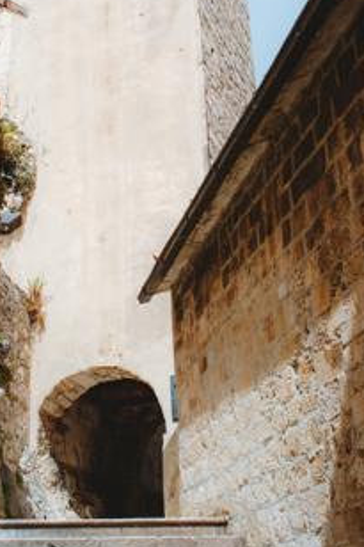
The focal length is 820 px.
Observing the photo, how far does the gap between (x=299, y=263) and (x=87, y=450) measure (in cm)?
670

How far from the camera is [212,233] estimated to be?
7.33 meters

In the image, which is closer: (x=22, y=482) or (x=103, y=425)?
(x=22, y=482)

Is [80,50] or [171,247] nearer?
[171,247]

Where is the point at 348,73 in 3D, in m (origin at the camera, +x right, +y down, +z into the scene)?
(0.97, -1.16, 4.73)

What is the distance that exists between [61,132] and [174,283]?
401cm

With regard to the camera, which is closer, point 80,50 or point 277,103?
point 277,103

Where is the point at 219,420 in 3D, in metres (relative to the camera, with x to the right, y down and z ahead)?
(0.31, 1.22, 6.92)

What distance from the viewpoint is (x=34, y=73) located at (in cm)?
1210

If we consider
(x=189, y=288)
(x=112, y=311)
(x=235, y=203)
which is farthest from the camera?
(x=112, y=311)

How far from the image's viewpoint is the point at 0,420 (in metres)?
9.11

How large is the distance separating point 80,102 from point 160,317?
3.57 m

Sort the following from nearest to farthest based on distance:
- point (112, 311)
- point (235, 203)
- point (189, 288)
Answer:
1. point (235, 203)
2. point (189, 288)
3. point (112, 311)

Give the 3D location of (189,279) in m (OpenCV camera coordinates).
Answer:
(0.07, 0.06, 8.17)

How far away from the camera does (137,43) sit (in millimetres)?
11907

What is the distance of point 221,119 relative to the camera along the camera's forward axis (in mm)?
11812

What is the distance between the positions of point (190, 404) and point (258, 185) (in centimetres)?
252

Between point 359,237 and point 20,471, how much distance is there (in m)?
6.35

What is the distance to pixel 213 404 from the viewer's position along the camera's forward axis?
7110 mm

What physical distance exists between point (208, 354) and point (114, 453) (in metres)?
5.30

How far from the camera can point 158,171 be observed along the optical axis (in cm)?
1107

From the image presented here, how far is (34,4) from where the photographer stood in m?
12.6

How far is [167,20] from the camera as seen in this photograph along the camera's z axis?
39.1 ft
